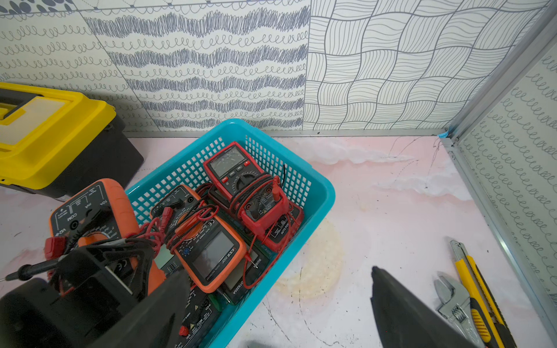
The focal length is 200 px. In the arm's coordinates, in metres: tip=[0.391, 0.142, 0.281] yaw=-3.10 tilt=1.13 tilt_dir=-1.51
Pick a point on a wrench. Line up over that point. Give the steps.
Wrench: at (455, 304)
Going straight down, the gripper lands at: (286, 318)
Error right in the picture ~ 0.251 m
Error up in the picture ~ 0.016 m
Picture right, in the arm's axes = (cos(yaw), sin(yaw)) = (cos(-3.10), sin(-3.10)) = (-0.999, -0.042)
Picture up, in the arm's axes = (-sin(yaw), cos(yaw)) = (0.042, -0.999)
Move = error right * picture right + error up * picture up = 0.251 * (-0.999, -0.042) + 0.016 * (0.042, -0.999) = (-0.250, -0.027) m
Target = tip + move = (0.391, 0.142) + (-0.250, -0.027) = (0.141, 0.115) m
Distance to move = sqrt((-0.250)**2 + (-0.027)**2) = 0.251 m
Lined up before the move (within 0.02 m)? 0.251 >= 0.02, so no
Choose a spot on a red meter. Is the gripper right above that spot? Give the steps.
Red meter: at (247, 187)
Going straight down, the gripper lands at: (286, 318)
Error right in the picture ~ -0.055 m
Error up in the picture ~ 0.152 m
Picture right, in the arm's axes = (cos(yaw), sin(yaw)) = (cos(-3.10), sin(-3.10)) = (-0.999, -0.042)
Picture up, in the arm's axes = (-sin(yaw), cos(yaw)) = (0.042, -0.999)
Move = error right * picture right + error up * picture up = -0.055 * (-0.999, -0.042) + 0.152 * (0.042, -0.999) = (0.061, -0.150) m
Target = tip + move = (0.391, 0.142) + (0.061, -0.150) = (0.452, -0.008) m
Distance to move = sqrt(0.061**2 + (-0.150)**2) = 0.162 m
Lined up (within 0.02 m)? 0.162 >= 0.02, so no
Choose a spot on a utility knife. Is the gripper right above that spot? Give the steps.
Utility knife: at (479, 289)
Going straight down, the gripper lands at: (286, 318)
Error right in the picture ~ 0.292 m
Error up in the picture ~ 0.032 m
Picture right, in the arm's axes = (cos(yaw), sin(yaw)) = (cos(-3.10), sin(-3.10)) = (-0.999, -0.042)
Picture up, in the arm's axes = (-sin(yaw), cos(yaw)) = (0.042, -0.999)
Move = error right * picture right + error up * picture up = 0.292 * (-0.999, -0.042) + 0.032 * (0.042, -0.999) = (-0.290, -0.044) m
Target = tip + move = (0.391, 0.142) + (-0.290, -0.044) = (0.101, 0.098) m
Distance to move = sqrt((-0.290)**2 + (-0.044)**2) = 0.293 m
Lined up (within 0.02 m)? 0.293 >= 0.02, so no
